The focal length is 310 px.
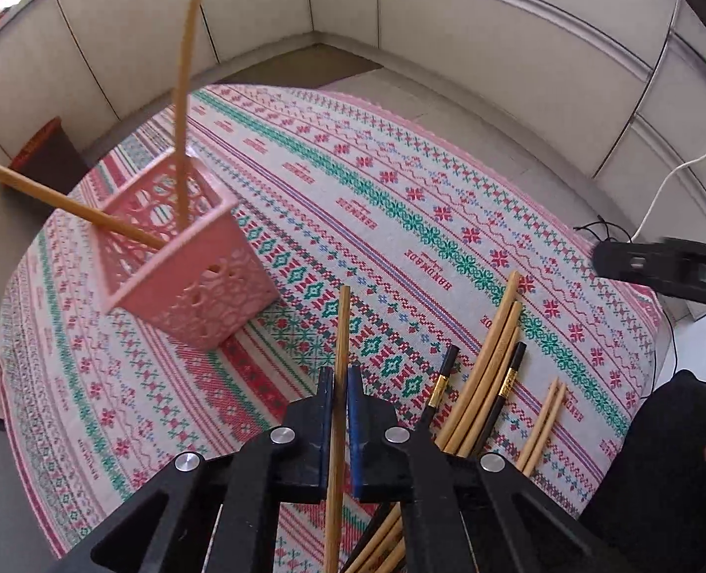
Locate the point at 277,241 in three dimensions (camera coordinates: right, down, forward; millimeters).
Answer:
(-53, -32, 208)

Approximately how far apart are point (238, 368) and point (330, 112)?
0.256 metres

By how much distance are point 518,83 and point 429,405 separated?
0.681 metres

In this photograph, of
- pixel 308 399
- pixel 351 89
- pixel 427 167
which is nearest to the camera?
pixel 308 399

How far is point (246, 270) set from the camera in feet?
0.488

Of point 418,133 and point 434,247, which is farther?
point 418,133

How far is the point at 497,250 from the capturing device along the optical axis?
7.80 inches

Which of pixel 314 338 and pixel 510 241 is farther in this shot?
pixel 510 241

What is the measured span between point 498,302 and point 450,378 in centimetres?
6.0

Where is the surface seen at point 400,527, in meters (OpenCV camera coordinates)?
(0.027, 0.127, 0.124)

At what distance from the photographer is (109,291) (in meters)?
0.100

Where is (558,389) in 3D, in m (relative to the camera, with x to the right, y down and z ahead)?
(0.131, 0.063, 0.154)

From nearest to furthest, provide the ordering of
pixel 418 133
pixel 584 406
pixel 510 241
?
pixel 584 406
pixel 510 241
pixel 418 133

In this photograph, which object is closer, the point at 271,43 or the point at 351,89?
the point at 351,89

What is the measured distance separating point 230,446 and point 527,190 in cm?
69.0

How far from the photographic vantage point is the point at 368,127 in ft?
0.858

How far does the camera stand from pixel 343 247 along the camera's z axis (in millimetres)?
203

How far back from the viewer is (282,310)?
185mm

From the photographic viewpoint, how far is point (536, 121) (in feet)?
1.671

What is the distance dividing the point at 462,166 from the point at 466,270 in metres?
0.104

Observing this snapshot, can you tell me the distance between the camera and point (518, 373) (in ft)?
0.530

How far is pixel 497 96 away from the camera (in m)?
0.553

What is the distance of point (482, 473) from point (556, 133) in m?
0.698
